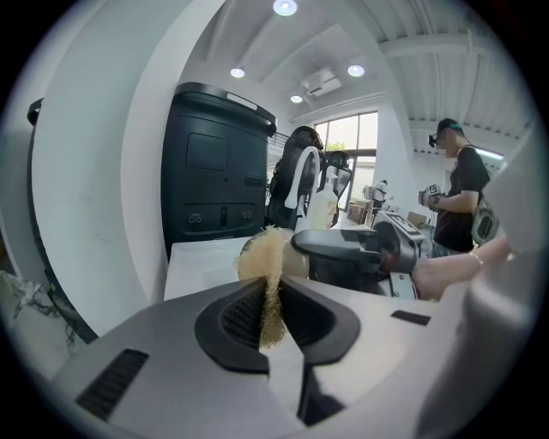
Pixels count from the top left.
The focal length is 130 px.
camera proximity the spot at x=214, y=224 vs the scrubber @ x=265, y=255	the scrubber @ x=265, y=255
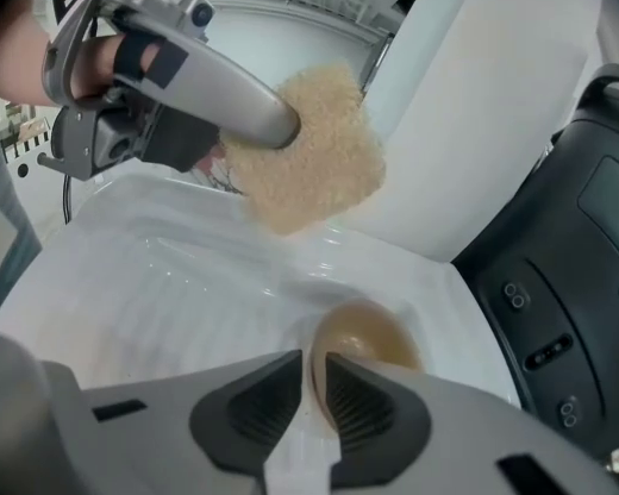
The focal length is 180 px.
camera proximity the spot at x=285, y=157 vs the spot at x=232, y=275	the spot at x=285, y=157
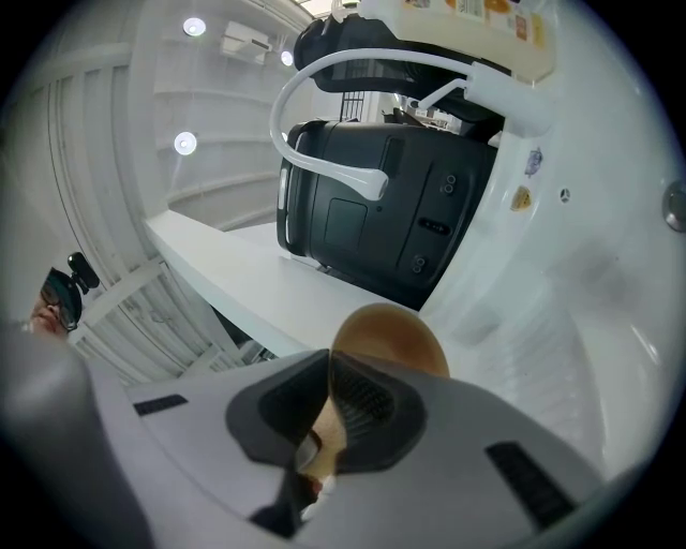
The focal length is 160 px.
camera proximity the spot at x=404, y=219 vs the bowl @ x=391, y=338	the bowl @ x=391, y=338
